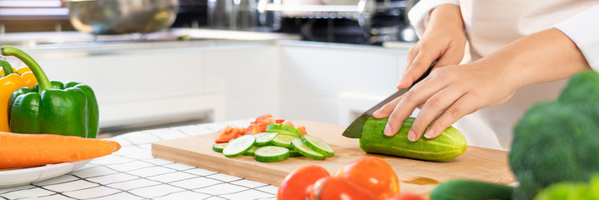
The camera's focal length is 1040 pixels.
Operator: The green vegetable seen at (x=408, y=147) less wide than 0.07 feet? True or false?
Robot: False.
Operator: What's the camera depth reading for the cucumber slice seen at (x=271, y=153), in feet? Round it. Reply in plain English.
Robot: Depth: 4 feet.
